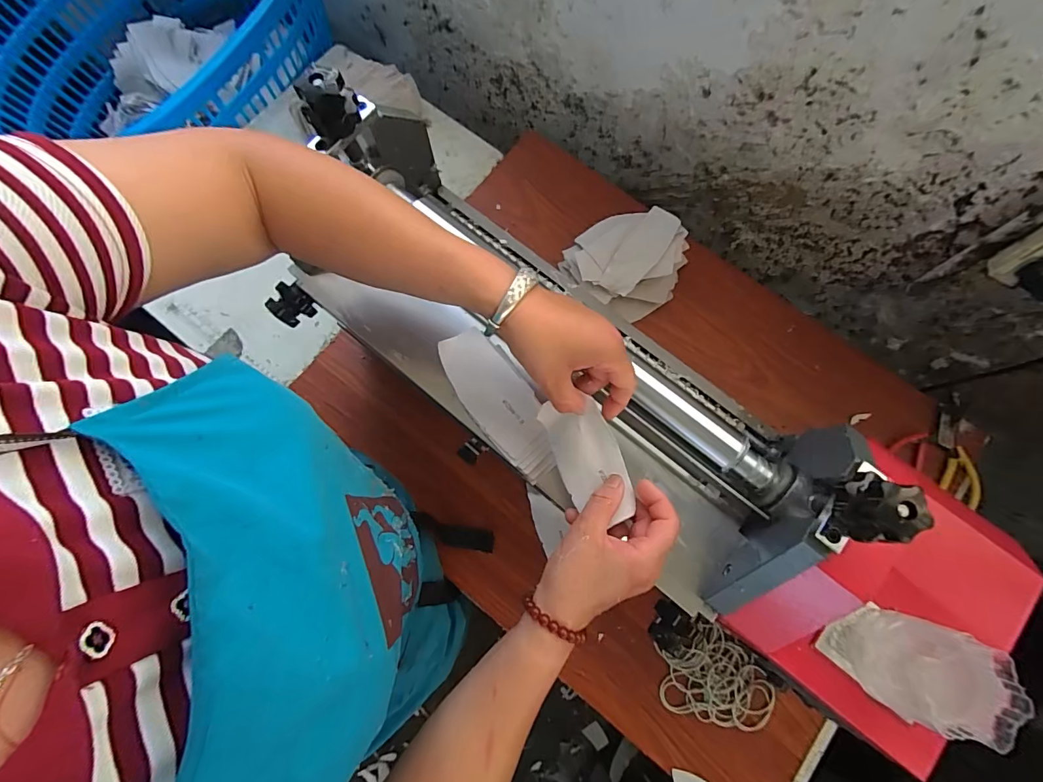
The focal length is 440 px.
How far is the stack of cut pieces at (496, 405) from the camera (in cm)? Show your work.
Opposite edges: (454, 336), (548, 470)
Physical size ~ 15.6 cm
Size in the image = sqrt((548 - 454)**2 + (470 - 336)**2) = 164 px
Depth = focal length * physical size / size in the image = 440 * 15.6 / 164 = 41.9 cm
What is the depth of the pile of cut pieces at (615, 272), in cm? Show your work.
Opposite edges: (580, 233), (672, 298)
Physical size ~ 15.8 cm
Size in the image = sqrt((672 - 580)**2 + (298 - 233)**2) = 113 px
Depth = focal length * physical size / size in the image = 440 * 15.8 / 113 = 61.5 cm
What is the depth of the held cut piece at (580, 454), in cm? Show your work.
Opposite edges: (570, 413), (615, 526)
Physical size ~ 10.0 cm
Size in the image = sqrt((615 - 570)**2 + (526 - 413)**2) = 122 px
Depth = focal length * physical size / size in the image = 440 * 10.0 / 122 = 36.1 cm
